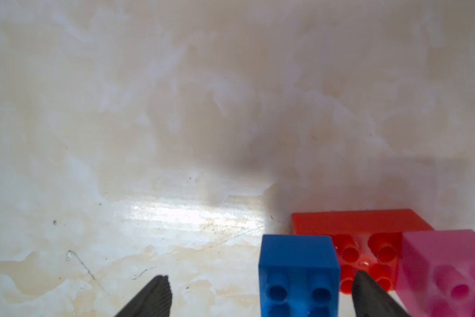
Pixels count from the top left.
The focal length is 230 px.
### If tape were laid horizontally from the left edge of the picture, which would it reach using less tape, the dark blue square brick at (x=299, y=264) or the pink square brick at (x=457, y=284)?
the dark blue square brick

### To decrease the gap between the dark blue square brick at (x=299, y=264) and the pink square brick at (x=457, y=284) by moving only the dark blue square brick at (x=299, y=264), do I sweep it right or left in the image?
right

